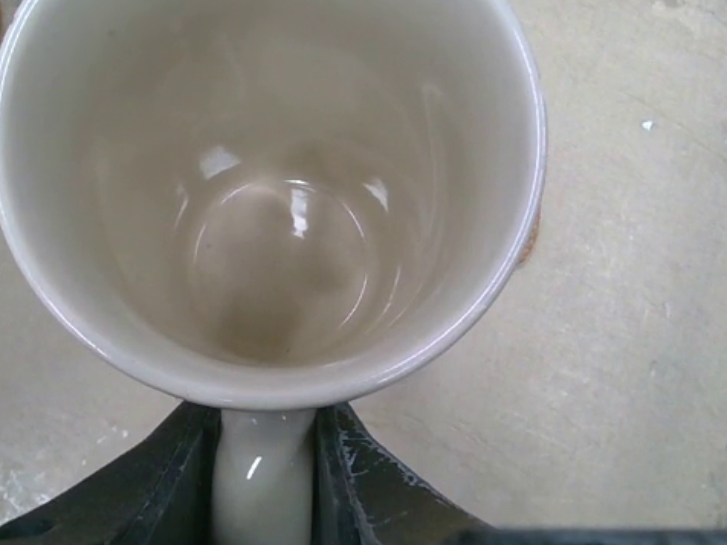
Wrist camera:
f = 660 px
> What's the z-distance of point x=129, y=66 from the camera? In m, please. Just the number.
0.128
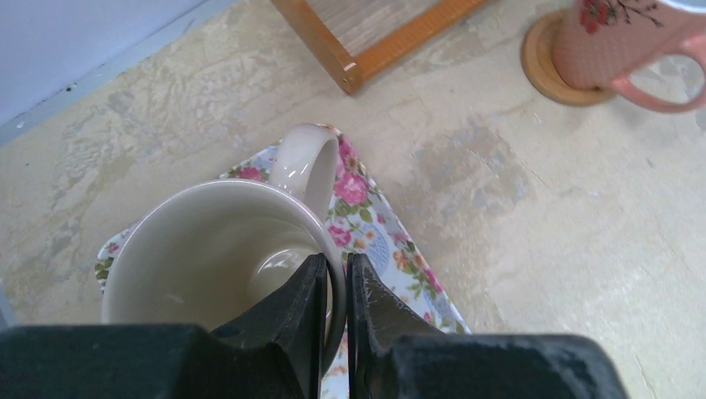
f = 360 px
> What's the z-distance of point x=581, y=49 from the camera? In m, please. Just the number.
0.248
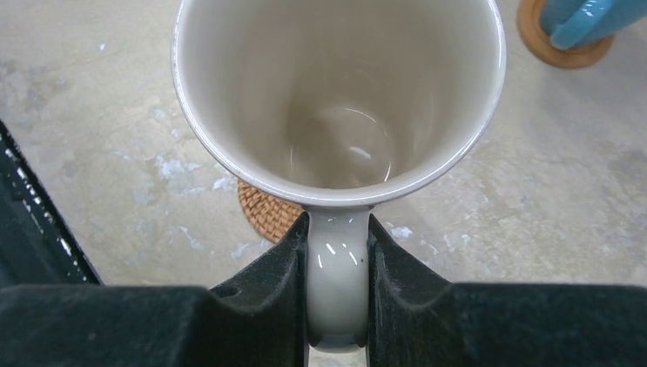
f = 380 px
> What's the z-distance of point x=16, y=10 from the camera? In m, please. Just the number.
0.334
